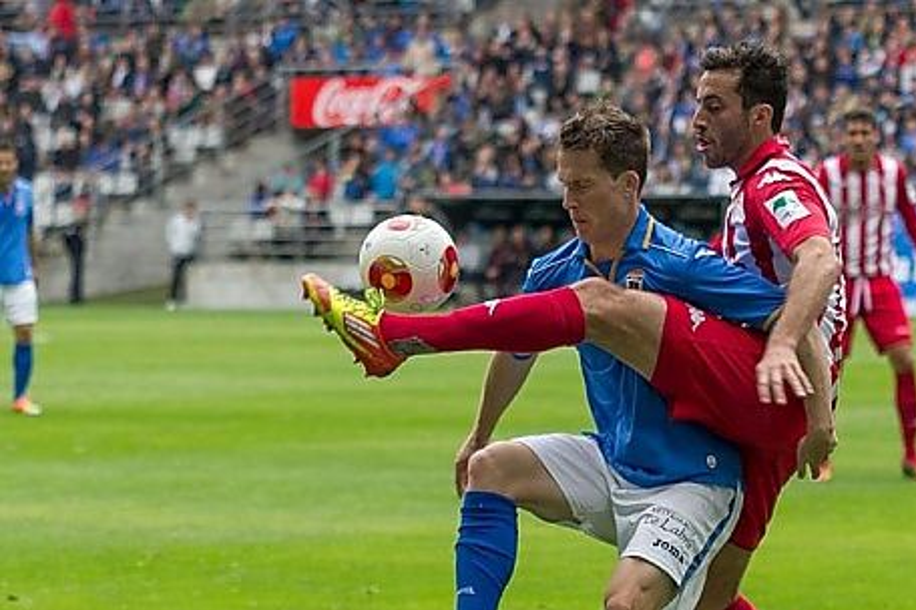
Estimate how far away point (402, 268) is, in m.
7.39
